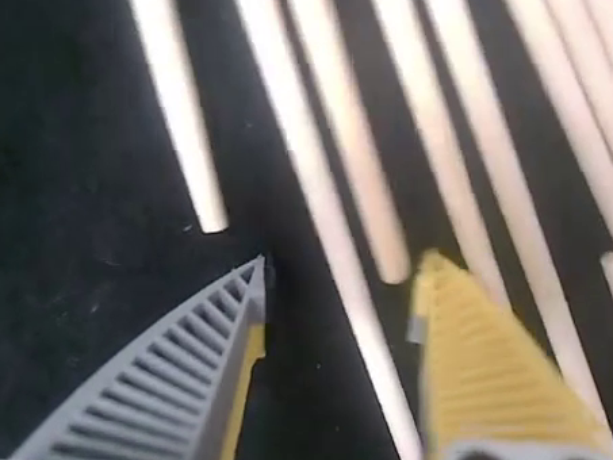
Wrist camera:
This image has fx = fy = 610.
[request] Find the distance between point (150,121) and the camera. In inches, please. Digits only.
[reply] 4.6
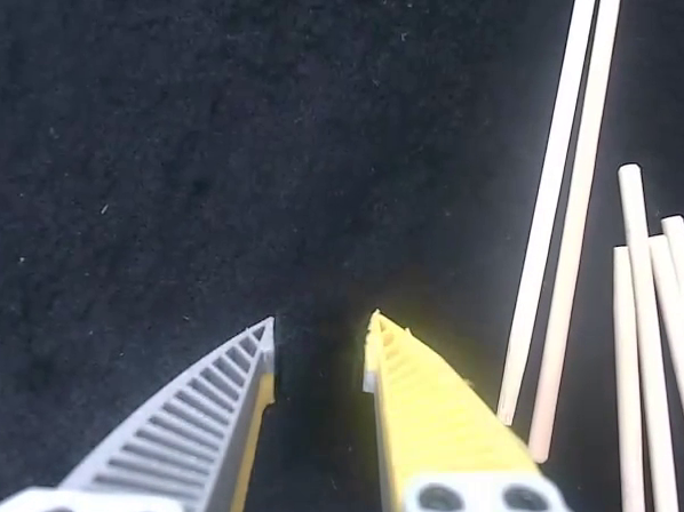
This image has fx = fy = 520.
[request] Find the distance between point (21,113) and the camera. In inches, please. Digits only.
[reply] 6.1
